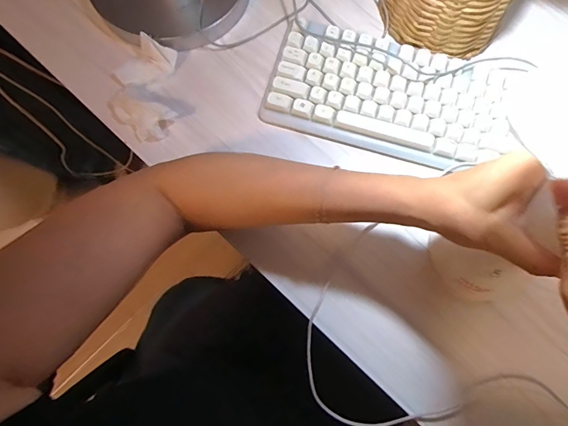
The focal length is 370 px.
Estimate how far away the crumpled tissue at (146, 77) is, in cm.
38.4
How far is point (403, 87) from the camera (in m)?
0.382
